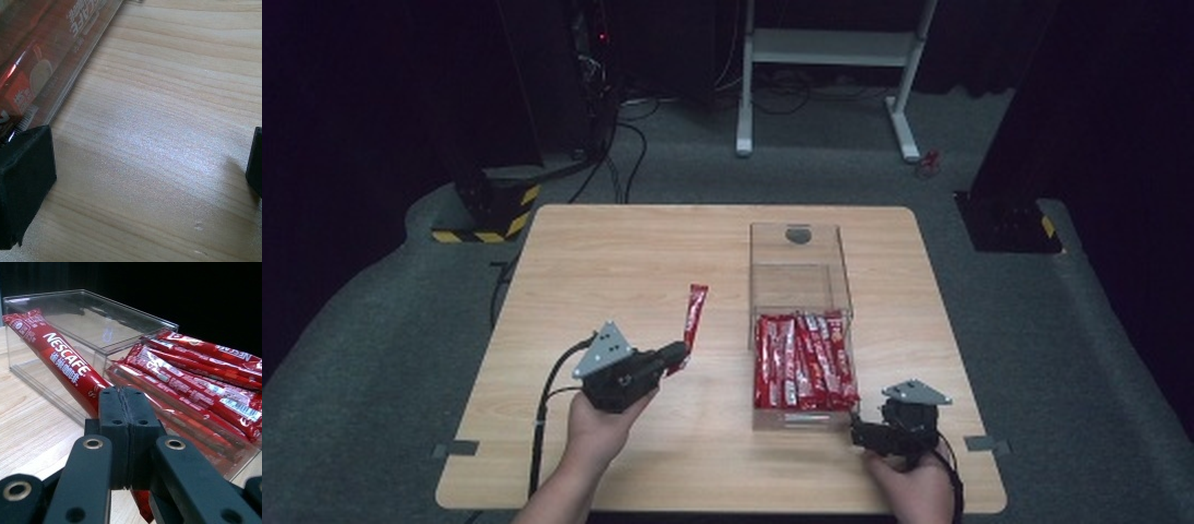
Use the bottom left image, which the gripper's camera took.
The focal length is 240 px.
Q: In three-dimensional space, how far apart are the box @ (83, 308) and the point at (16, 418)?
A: Somewhere around 21.5 cm.
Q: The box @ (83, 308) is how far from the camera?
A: About 38.8 cm from the camera.
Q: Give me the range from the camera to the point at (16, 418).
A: About 27.5 cm.
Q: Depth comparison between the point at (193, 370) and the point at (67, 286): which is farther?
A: The point at (67, 286) is further.
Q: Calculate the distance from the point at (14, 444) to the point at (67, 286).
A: Best guess: 145.1 cm.
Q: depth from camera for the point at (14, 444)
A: 24.4 cm or so.
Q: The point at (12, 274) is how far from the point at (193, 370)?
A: ~209.6 cm
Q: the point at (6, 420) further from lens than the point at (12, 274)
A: no
